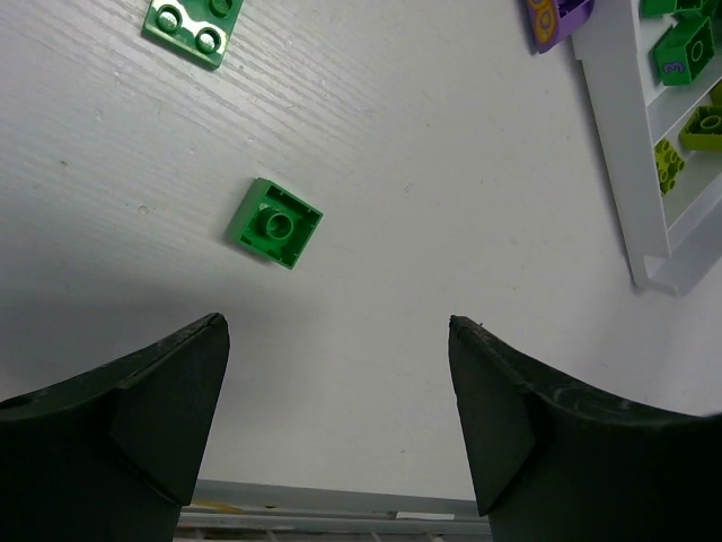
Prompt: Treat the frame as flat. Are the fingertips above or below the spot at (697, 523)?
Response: The fingertips appear above the spot at (697, 523) in the frame.

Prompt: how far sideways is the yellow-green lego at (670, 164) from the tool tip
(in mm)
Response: It's 253 millimeters to the right.

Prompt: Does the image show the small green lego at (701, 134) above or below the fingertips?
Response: In the image, the small green lego at (701, 134) is above the fingertips.

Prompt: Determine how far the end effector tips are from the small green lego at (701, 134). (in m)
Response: 0.379 meters.

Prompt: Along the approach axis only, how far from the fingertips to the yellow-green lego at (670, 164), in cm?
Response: Roughly 20.5 centimeters.

